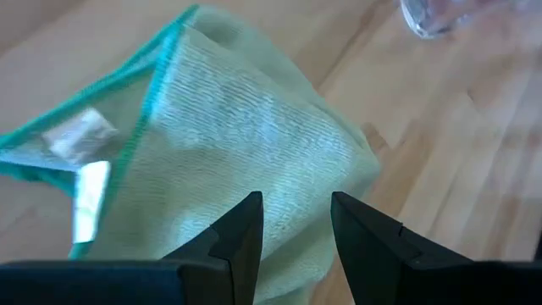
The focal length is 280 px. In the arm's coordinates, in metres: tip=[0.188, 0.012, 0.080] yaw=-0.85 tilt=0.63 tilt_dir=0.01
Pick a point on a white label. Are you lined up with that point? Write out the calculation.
White label: pixel (76, 139)
Going straight down, the gripper lands at: (231, 195)
Error right in the image ≈ -0.087 m
Error up in the image ≈ 0.028 m
Image right, in the arm's axes = (cos(yaw), sin(yaw)) = (cos(-0.85), sin(-0.85)) = (0.660, -0.751)
Image up, in the arm's axes = (-sin(yaw), cos(yaw)) = (0.751, 0.660)
Move = error right × image right + error up × image up = -0.087 × (0.660, -0.751) + 0.028 × (0.751, 0.660) = (-0.036, 0.084) m
Target = tip + move = (0.188, 0.012) + (-0.036, 0.084) = (0.152, 0.096) m
Length of the move = √((-0.036)² + 0.084²) = 0.091 m
Lined up (within 0.02 m)? 0.091 ≥ 0.02, so no
